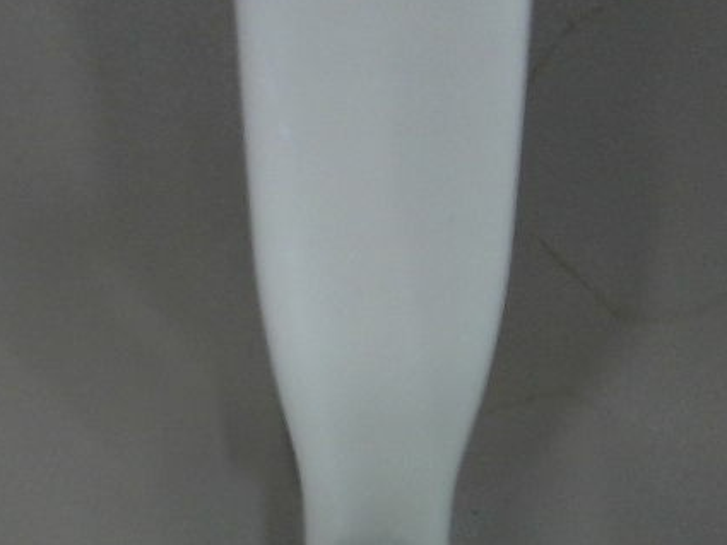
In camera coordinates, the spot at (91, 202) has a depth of 17 cm.
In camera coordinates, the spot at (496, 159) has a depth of 14 cm.
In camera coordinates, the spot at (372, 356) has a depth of 13 cm.
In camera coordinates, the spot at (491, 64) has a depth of 13 cm.
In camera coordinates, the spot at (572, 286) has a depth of 17 cm.
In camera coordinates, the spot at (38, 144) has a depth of 16 cm.
